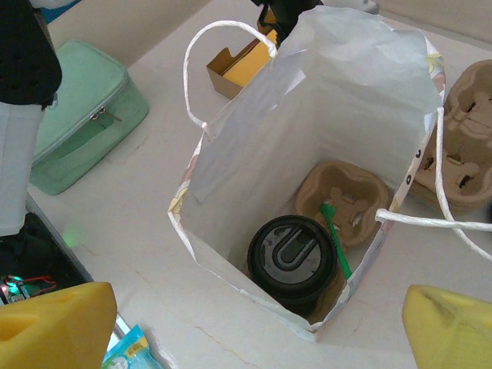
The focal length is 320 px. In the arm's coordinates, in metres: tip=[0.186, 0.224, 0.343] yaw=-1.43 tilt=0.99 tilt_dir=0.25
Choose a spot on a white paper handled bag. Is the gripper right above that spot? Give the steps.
White paper handled bag: pixel (266, 153)
Where the gripper would land: (305, 349)
Error right in the picture ≈ -0.019 m
Error up in the picture ≈ 0.165 m
Picture right, in the arm's axes = (cos(yaw), sin(yaw)) = (cos(-1.43), sin(-1.43)) = (0.140, -0.990)
Picture up, in the arm's axes = (-sin(yaw), cos(yaw)) = (0.990, 0.140)
Move = error right · picture right + error up · picture up = -0.019 · (0.140, -0.990) + 0.165 · (0.990, 0.140) = (0.161, 0.042) m
Target = tip + move = (0.186, 0.224) + (0.161, 0.042) = (0.347, 0.266) m
Distance to move = √(0.161² + 0.042²) = 0.166 m
Lined up (within 0.02 m)? 0.166 ≥ 0.02, so no
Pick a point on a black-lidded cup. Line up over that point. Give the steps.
Black-lidded cup: pixel (290, 254)
Where the gripper would land: (305, 349)
Error right in the picture ≈ -0.003 m
Error up in the picture ≈ 0.078 m
Picture right, in the arm's axes = (cos(yaw), sin(yaw)) = (cos(-1.43), sin(-1.43)) = (0.140, -0.990)
Picture up, in the arm's axes = (-sin(yaw), cos(yaw)) = (0.990, 0.140)
Move = error right · picture right + error up · picture up = -0.003 · (0.140, -0.990) + 0.078 · (0.990, 0.140) = (0.077, 0.014) m
Target = tip + move = (0.186, 0.224) + (0.077, 0.014) = (0.263, 0.238) m
Distance to move = √(0.077² + 0.014²) = 0.078 m
Already lined up (within 0.02 m)? 0.078 ≥ 0.02, so no
